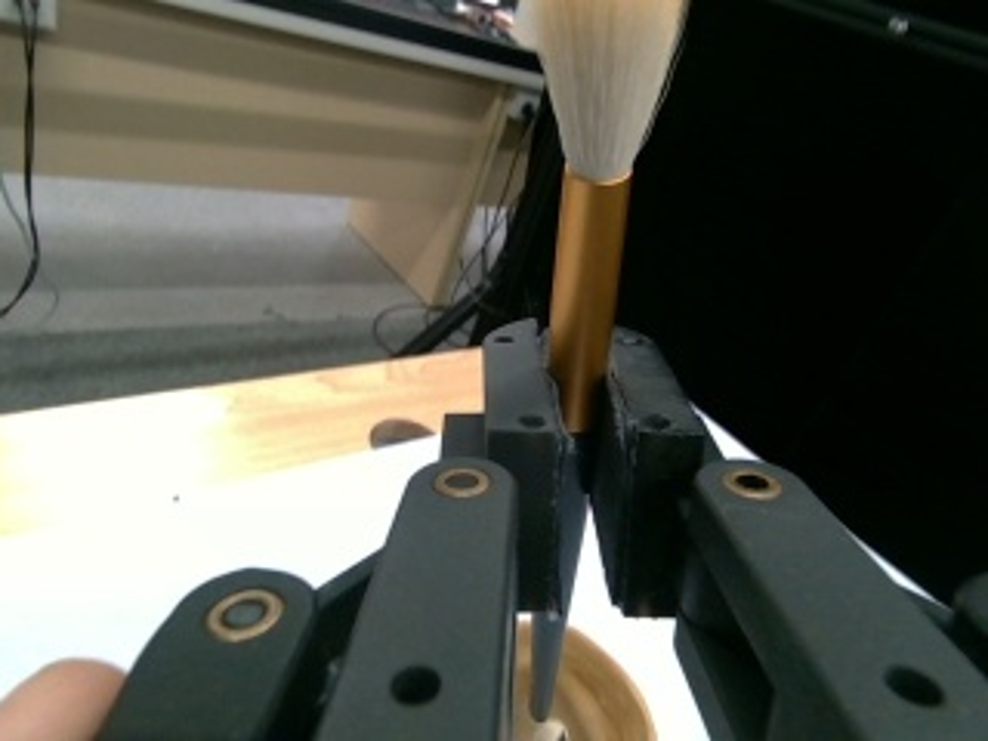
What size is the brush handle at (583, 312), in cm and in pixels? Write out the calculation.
Real size ≈ 3.4 cm
Edge pixels: (572, 431), (596, 185)
Apparent size = √((596 − 572)² + (431 − 185)²) = 247 px
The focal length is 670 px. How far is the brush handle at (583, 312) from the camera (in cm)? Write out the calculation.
Depth = focal length × real size / apparent size = 670 × 3.4 / 247 = 9.2 cm
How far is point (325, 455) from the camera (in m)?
0.402
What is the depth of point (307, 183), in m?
1.574
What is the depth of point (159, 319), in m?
1.561
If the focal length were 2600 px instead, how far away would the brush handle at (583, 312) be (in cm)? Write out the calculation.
Depth = focal length × real size / apparent size = 2600 × 3.4 / 247 = 35.8 cm
